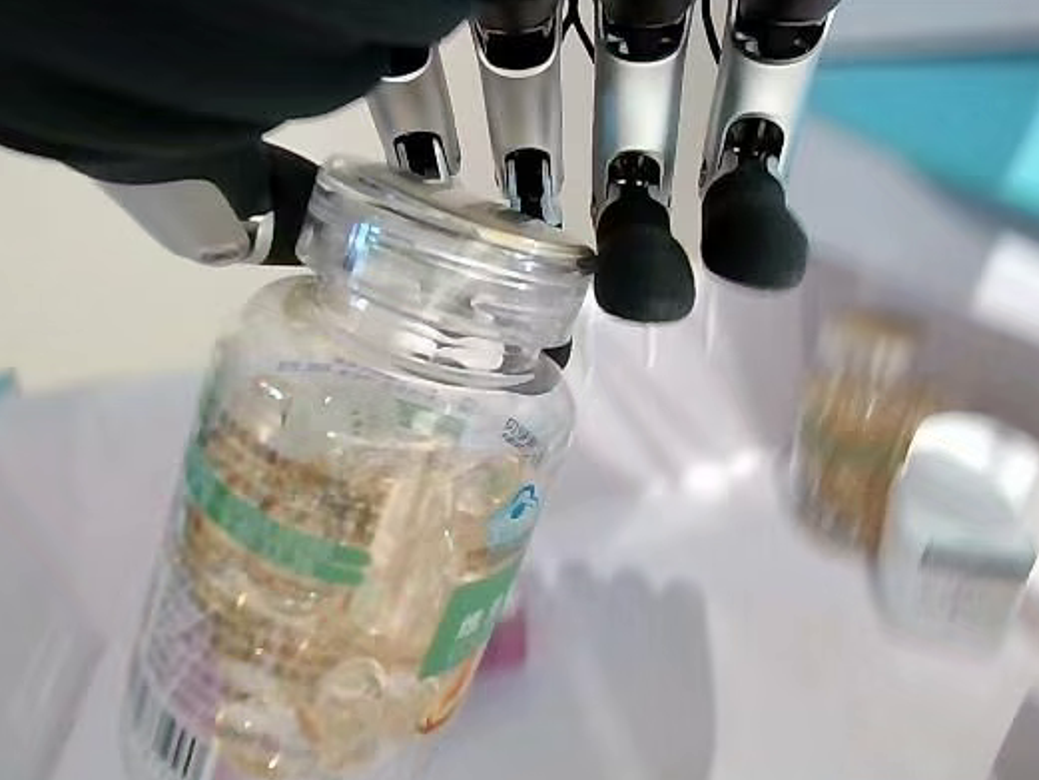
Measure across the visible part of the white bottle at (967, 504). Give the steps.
True span ≈ 8.1 cm
Edges: (939, 639), (986, 417)
Span in pixels = √((986 − 939)² + (639 − 417)²) = 227 px
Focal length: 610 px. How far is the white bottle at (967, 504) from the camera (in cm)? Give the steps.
Distance = focal length × true span ÷ span in pixels = 610 × 8.1 ÷ 227 = 21.8 cm
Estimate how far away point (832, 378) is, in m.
0.27
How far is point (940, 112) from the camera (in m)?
0.20
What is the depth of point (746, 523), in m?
0.26
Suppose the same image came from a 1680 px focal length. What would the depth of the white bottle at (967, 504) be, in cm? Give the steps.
Distance = focal length × true span ÷ span in pixels = 1680 × 8.1 ÷ 227 = 59.9 cm
